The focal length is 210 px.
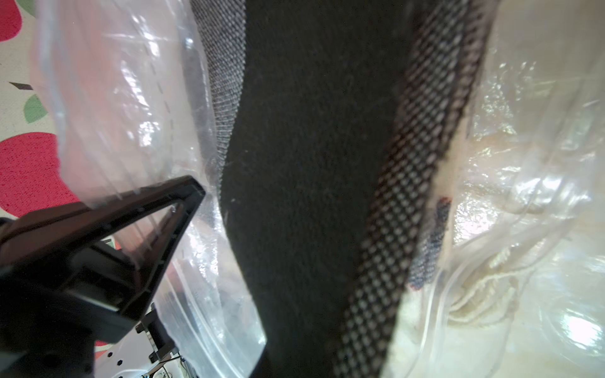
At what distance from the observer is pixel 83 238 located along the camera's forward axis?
0.299 ft

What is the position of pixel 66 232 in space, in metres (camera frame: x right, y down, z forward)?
(-0.097, 0.018, 0.087)

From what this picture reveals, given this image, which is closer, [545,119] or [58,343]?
[58,343]

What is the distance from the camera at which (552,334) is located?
0.133 metres

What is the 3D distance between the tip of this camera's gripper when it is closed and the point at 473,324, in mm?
150

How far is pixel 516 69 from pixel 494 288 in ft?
0.423

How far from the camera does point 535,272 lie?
13.0 centimetres

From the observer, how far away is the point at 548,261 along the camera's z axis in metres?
0.125

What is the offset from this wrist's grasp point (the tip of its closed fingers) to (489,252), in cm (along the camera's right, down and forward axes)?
(12.4, -0.8, 4.6)

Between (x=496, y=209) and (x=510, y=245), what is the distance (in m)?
0.023

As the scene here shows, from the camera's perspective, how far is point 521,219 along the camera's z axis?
0.127m

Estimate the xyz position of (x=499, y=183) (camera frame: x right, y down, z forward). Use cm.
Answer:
(12.0, 0.0, 12.9)

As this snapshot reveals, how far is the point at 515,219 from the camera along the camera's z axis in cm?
12.9

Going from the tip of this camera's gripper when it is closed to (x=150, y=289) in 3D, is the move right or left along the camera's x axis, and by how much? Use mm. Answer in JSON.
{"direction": "left", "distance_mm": 83}

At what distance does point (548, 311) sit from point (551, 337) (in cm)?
1.8

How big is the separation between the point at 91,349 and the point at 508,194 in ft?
0.750

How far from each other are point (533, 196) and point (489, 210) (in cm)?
2.1

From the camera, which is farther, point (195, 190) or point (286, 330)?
point (195, 190)

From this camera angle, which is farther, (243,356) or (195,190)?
(243,356)

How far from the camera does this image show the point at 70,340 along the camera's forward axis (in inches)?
3.49

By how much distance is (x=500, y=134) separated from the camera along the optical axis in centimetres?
12.3

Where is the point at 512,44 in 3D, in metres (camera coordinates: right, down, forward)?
(0.110, -0.068, 0.111)

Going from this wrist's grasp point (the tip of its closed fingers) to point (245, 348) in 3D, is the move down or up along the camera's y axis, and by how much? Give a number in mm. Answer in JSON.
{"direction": "down", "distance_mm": 193}

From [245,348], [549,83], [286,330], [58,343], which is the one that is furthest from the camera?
[245,348]

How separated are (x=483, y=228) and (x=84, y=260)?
0.221 metres

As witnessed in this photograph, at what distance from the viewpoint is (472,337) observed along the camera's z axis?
0.161 metres

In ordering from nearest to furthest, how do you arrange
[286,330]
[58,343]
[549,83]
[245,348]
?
[286,330], [58,343], [549,83], [245,348]
